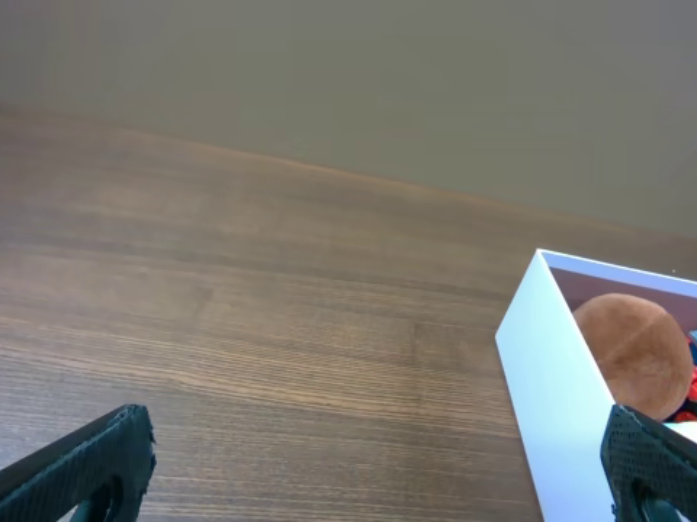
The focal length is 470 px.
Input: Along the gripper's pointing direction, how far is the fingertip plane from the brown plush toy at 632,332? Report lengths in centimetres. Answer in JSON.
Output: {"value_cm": 19.3}
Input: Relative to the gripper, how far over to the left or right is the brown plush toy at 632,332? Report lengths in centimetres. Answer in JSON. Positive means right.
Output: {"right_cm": 17.0}
